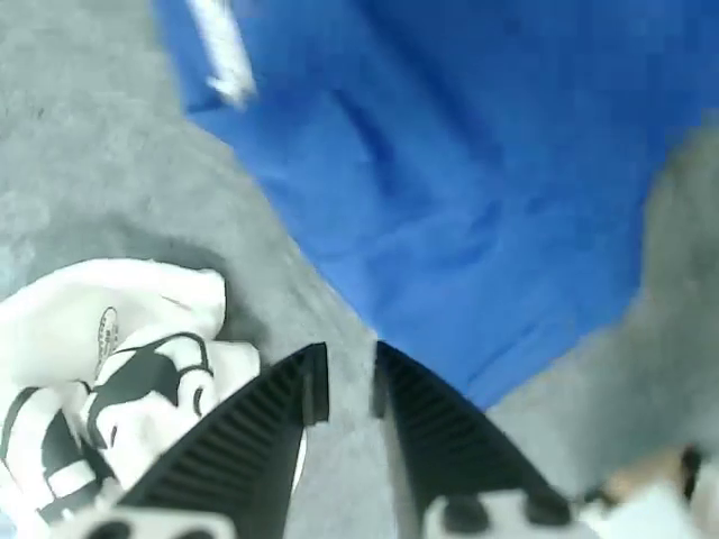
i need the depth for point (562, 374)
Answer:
I'd say 23.0 cm.
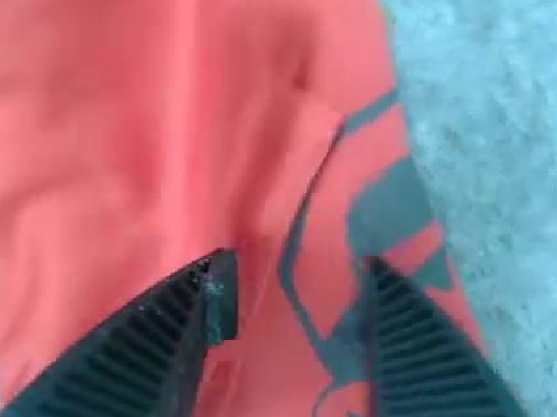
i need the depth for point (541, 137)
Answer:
I'd say 17.9 cm.
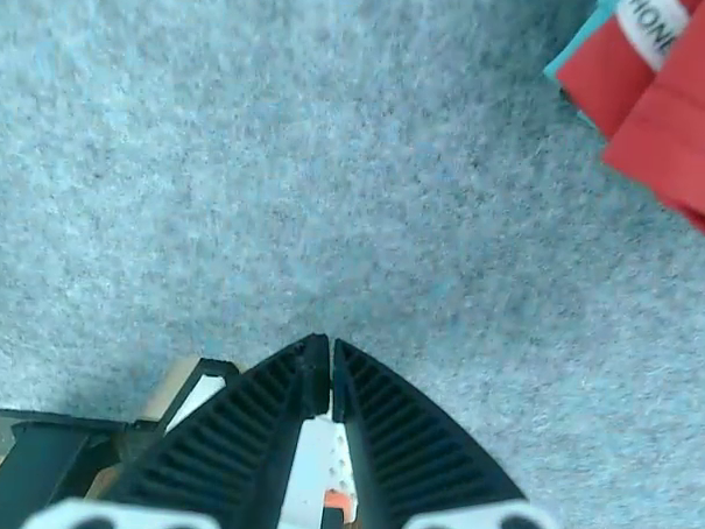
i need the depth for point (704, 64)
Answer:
I'd say 9.9 cm.
